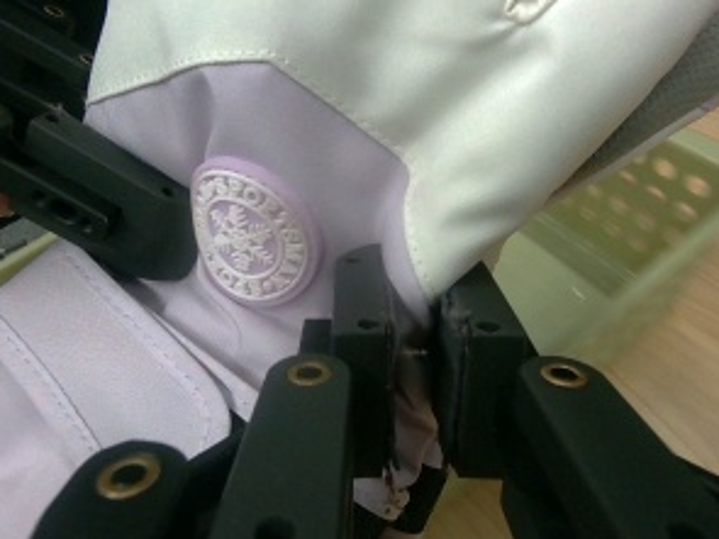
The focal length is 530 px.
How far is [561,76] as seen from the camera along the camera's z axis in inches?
2.97

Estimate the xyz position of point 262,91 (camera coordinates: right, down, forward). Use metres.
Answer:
(-0.016, -0.030, 0.089)

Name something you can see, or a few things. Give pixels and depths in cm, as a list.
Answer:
- round lilac badge (254,232): 10.0 cm

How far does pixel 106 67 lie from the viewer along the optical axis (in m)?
0.099

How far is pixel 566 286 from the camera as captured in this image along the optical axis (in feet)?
0.917

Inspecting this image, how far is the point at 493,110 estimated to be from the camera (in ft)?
0.265

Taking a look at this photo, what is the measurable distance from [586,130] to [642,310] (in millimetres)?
164

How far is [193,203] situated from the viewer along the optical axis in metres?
0.098

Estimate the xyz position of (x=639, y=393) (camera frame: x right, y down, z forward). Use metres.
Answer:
(0.126, 0.056, 0.240)

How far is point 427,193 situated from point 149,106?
5.3cm

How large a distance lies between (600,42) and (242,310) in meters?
0.086

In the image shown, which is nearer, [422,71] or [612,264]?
[422,71]

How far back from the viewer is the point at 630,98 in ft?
0.254

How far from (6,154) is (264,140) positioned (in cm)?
5.8

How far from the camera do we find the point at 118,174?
0.091 meters

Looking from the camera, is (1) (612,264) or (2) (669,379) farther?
(1) (612,264)

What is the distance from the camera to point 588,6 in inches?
2.83

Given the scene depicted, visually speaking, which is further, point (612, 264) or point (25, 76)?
point (612, 264)
